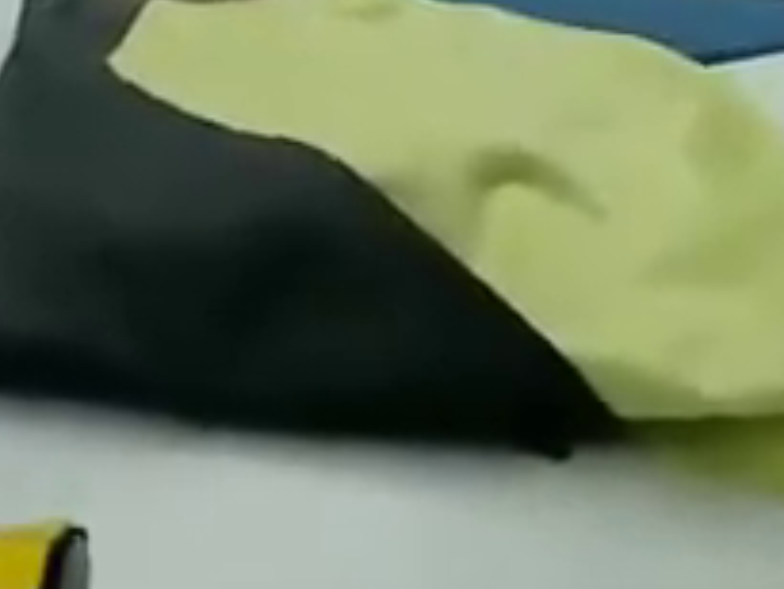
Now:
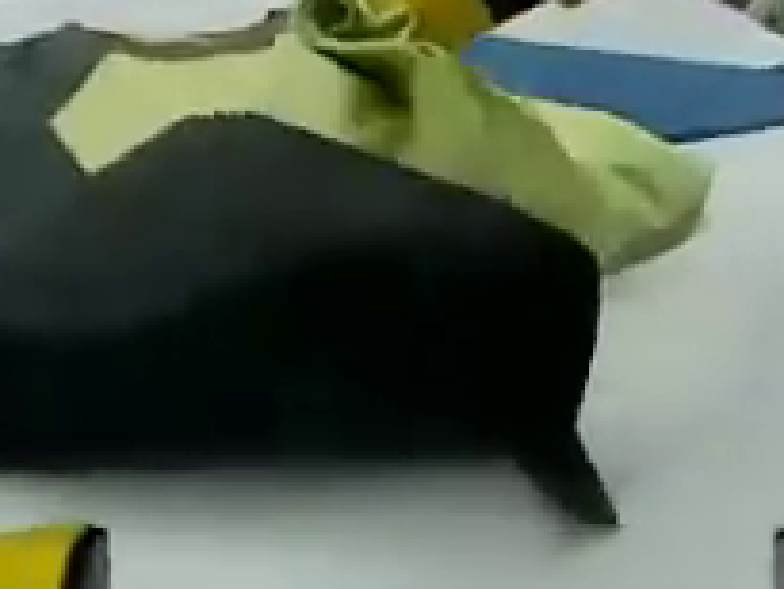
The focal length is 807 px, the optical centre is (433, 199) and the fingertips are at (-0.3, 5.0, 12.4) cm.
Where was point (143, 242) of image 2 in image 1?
[201, 182]
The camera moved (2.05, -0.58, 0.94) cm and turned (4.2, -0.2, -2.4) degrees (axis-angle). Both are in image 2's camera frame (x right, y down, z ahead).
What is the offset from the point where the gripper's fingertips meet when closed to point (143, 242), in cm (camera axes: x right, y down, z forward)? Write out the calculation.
Same point in image 1: (201, 182)
Lens distortion: too large to triangulate
Depth ≈ 18.9 cm
Right of the camera ≈ -7.1 cm
Down from the camera ≈ 1.1 cm
Offset = (right, down, depth) - fingertips = (-7.1, 1.1, 18.9) - (-0.3, 5.0, 12.4) = (-6.8, -3.9, 6.5) cm
Between the fingers? no
